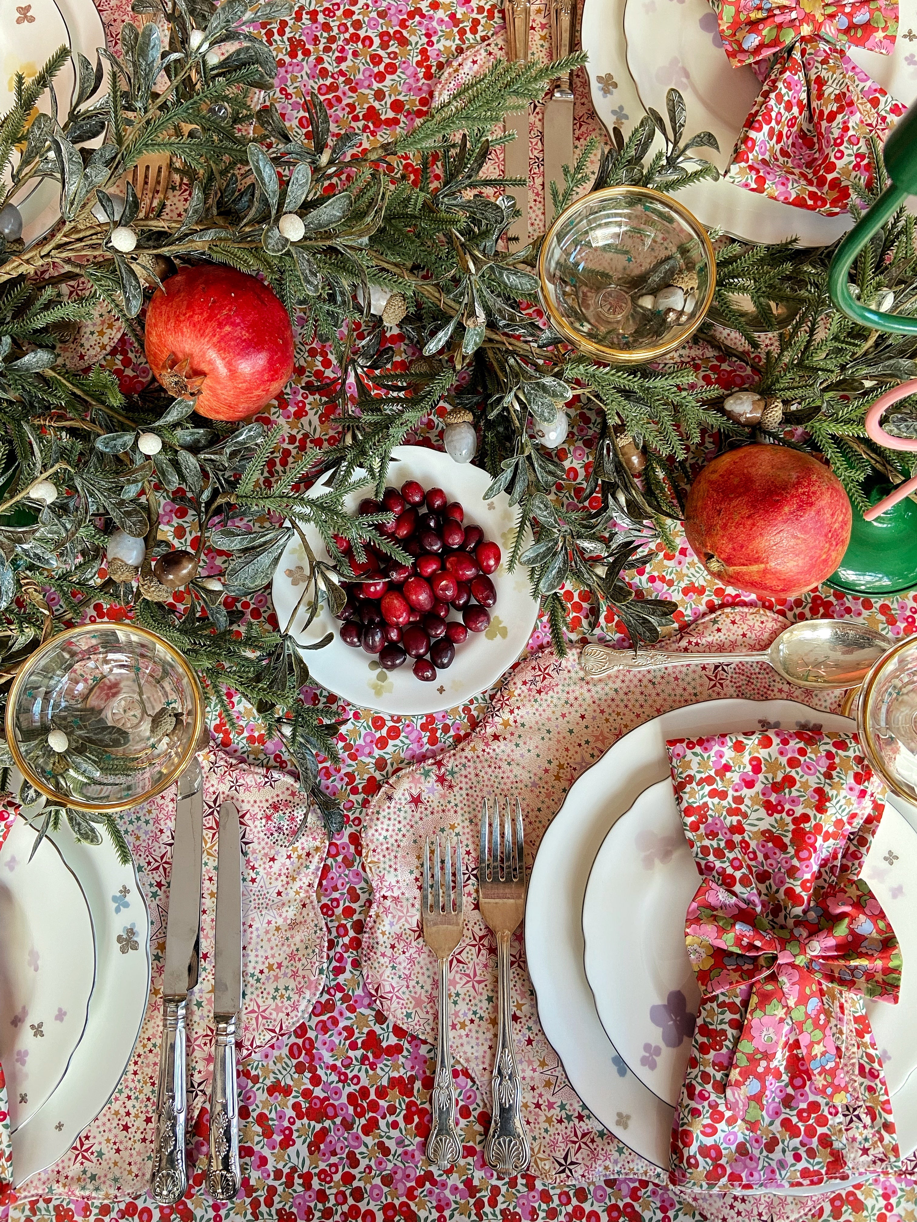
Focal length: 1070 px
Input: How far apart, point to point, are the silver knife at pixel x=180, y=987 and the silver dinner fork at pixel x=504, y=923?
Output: Approximately 17.9 centimetres.
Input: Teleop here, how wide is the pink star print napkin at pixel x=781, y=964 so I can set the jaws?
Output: Approximately 10.3 centimetres.
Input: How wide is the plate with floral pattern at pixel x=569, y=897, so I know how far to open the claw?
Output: Approximately 23.1 centimetres.
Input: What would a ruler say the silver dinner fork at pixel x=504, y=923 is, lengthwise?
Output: Approximately 20.4 centimetres.
